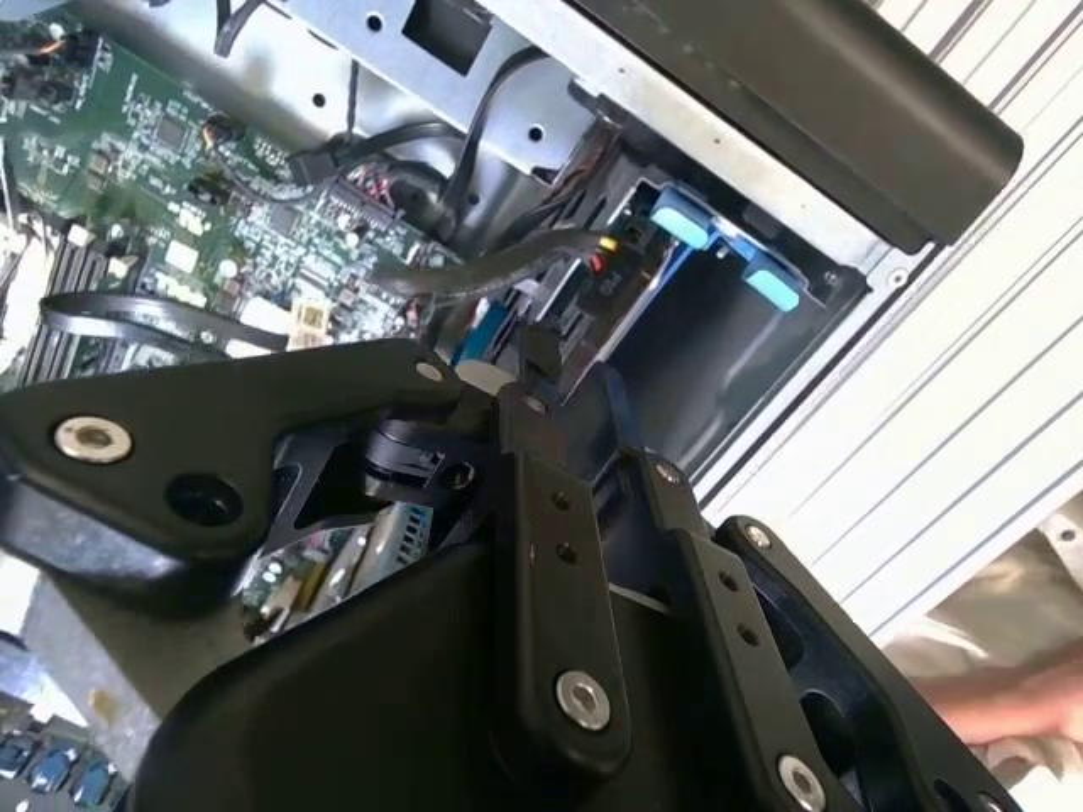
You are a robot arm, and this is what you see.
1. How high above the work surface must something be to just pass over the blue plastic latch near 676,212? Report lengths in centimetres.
15.2 centimetres
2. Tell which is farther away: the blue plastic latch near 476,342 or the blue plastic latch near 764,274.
The blue plastic latch near 476,342
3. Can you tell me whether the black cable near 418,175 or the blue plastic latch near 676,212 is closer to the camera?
The blue plastic latch
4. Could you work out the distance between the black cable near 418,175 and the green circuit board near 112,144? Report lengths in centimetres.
14.3 centimetres
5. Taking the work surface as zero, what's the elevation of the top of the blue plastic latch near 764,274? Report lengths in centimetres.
15.5 centimetres
